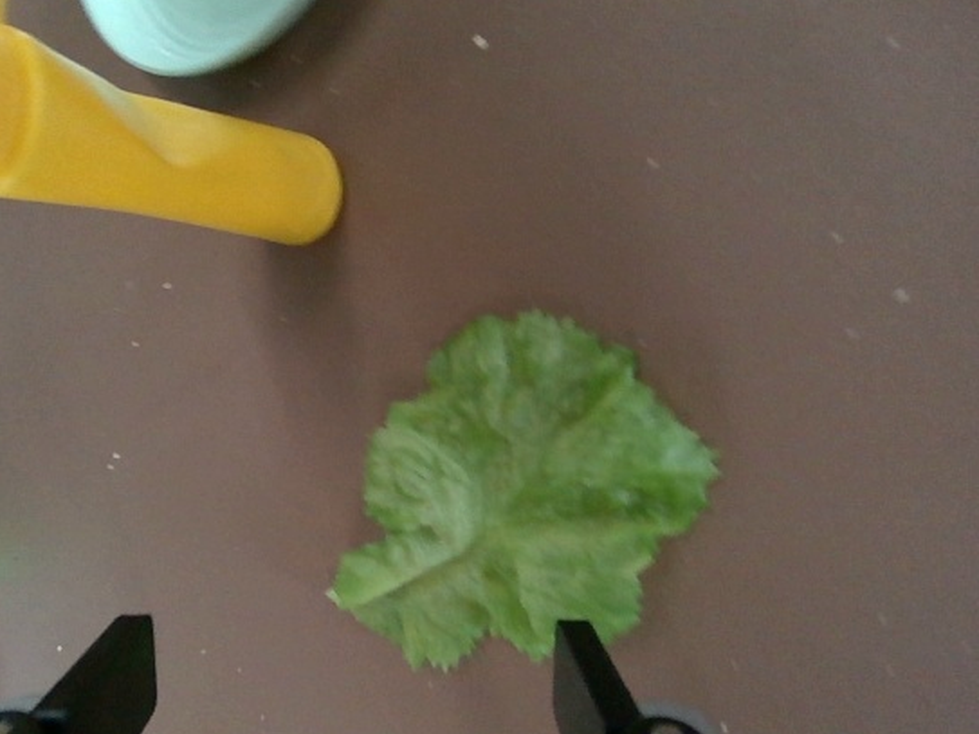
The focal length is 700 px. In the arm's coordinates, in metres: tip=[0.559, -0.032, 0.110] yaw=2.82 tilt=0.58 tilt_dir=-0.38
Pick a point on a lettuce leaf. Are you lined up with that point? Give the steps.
Lettuce leaf: pixel (529, 486)
Where the gripper would land: (531, 527)
Offset right in the image ≈ -0.003 m
Offset up in the image ≈ 0.014 m
Image right, in the arm's axes = (cos(yaw), sin(yaw)) = (cos(2.82), sin(2.82)) = (-0.949, 0.316)
Image up, in the arm's axes = (-sin(yaw), cos(yaw)) = (-0.316, -0.949)
Move = offset right × image right + offset up × image up = -0.003 × (-0.949, 0.316) + 0.014 × (-0.316, -0.949) = (-0.002, -0.014) m
Goal = tip + move = (0.559, -0.032) + (-0.002, -0.014) = (0.557, -0.046) m
Distance to move = √((-0.002)² + (-0.014)²) = 0.014 m
Lined up (within 0.02 m)? 0.014 < 0.02, so yes
